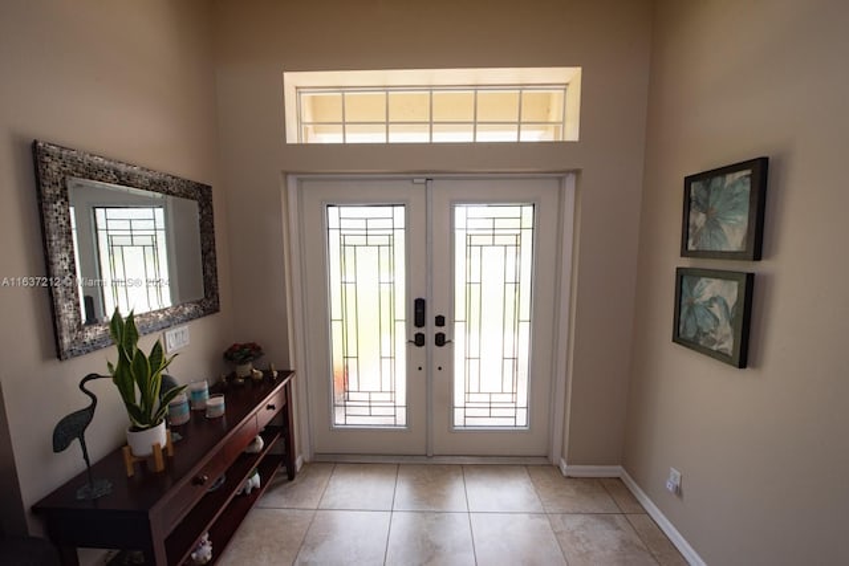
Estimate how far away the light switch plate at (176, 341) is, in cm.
181.7
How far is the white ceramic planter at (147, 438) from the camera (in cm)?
131.8
